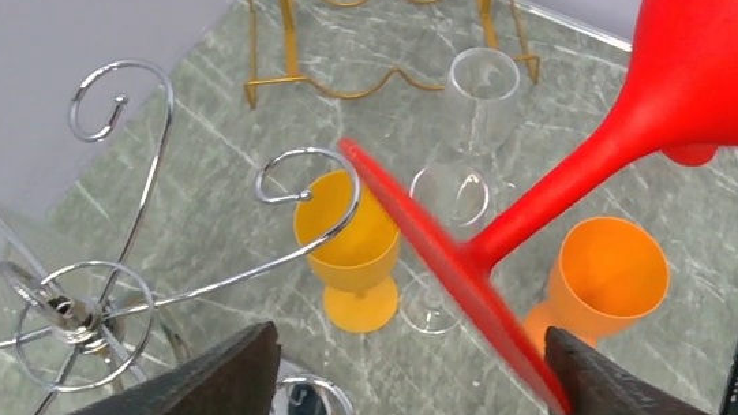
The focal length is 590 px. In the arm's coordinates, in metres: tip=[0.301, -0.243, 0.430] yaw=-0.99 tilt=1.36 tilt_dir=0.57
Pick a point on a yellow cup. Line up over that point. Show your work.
Yellow cup: at (355, 275)
Spot straight below the gripper: (408, 337)
Offset right in the image ≈ -0.043 m
Offset up in the image ≈ 0.147 m
Image right, in the arm's axes = (cos(yaw), sin(yaw)) = (cos(-0.99), sin(-0.99)) = (0.549, -0.836)
Image up, in the arm's axes = (-sin(yaw), cos(yaw)) = (0.836, 0.549)
Move = offset right * image right + offset up * image up = -0.043 * (0.549, -0.836) + 0.147 * (0.836, 0.549) = (0.099, 0.117) m
Target = tip + move = (0.301, -0.243) + (0.099, 0.117) = (0.400, -0.126) m
Distance to move = sqrt(0.099^2 + 0.117^2) = 0.153 m
Already lined up (within 0.02 m)? 0.153 >= 0.02, so no
